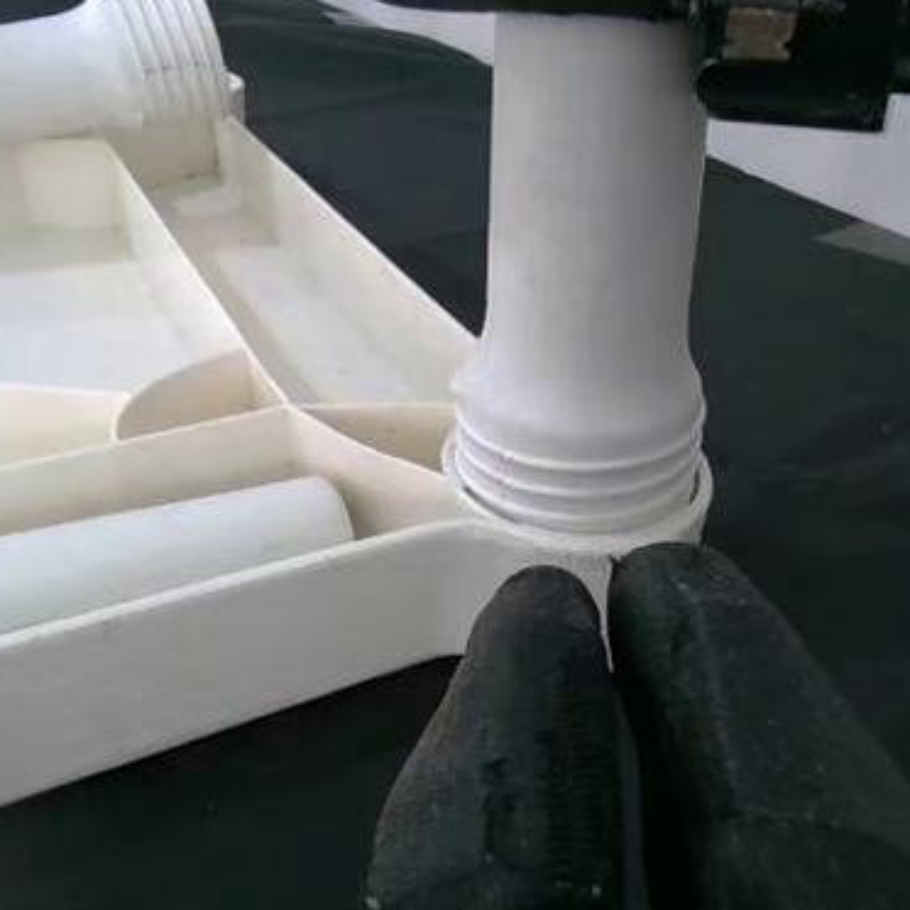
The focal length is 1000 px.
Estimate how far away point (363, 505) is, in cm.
21.0
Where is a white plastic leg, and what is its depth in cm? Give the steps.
Position in the image: (578, 392)
Endpoints: (489, 263), (691, 288)
Size in pixels = sqrt((691 - 489)^2 + (288 - 263)^2) = 204 px
Real size: about 3.7 cm
Depth = focal length * real size / size in pixels = 1000 * 3.7 / 204 = 18.1 cm
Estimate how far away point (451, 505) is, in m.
0.205
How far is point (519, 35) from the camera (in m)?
0.148
